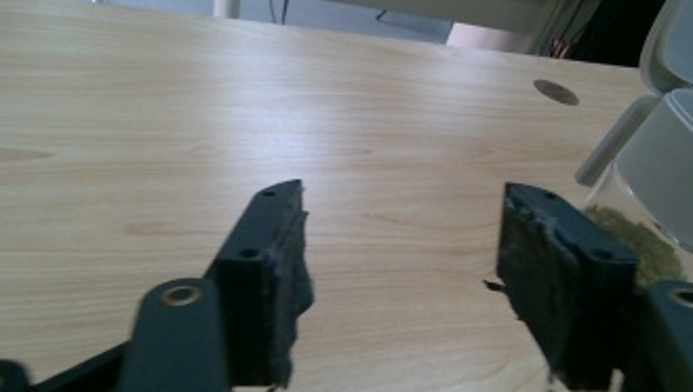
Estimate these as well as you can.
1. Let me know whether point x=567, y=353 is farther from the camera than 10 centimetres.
No.
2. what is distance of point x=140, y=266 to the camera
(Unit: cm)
19.3
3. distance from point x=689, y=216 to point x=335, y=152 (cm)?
18.5
